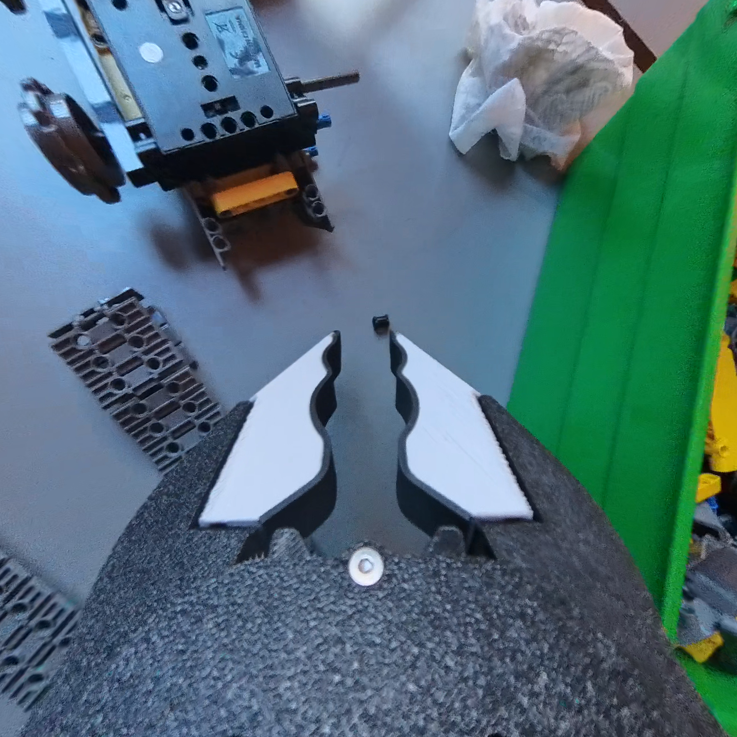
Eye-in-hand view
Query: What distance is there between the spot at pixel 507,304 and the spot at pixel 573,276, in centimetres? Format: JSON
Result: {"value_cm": 3.9}
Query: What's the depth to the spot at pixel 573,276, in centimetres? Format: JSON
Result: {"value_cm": 15.4}
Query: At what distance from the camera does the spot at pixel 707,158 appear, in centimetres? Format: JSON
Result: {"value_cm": 9.9}
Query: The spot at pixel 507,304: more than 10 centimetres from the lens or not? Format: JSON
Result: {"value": true}
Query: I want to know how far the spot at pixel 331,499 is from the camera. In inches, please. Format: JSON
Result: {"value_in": 2.9}
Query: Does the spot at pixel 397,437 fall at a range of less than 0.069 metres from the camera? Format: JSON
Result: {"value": false}
